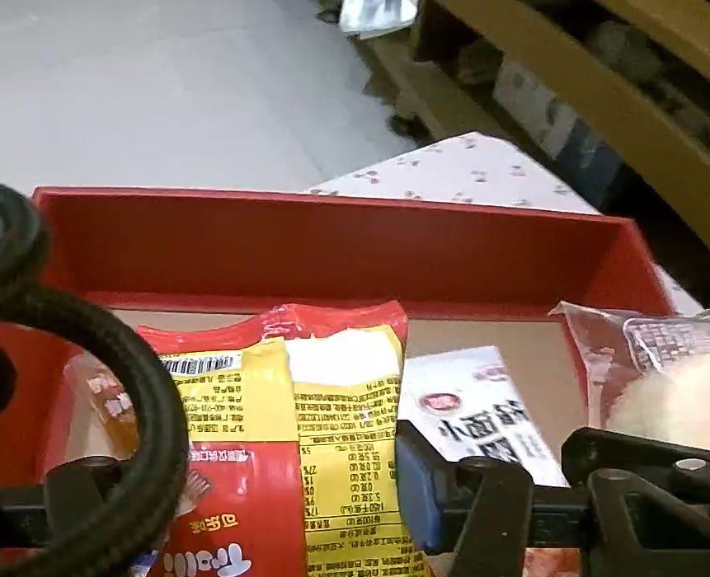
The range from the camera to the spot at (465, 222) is 27.9 cm.
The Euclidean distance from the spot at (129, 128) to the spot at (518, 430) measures 80.2 cm.
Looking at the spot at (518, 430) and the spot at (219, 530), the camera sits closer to the spot at (219, 530).
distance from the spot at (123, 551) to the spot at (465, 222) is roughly 23.5 cm
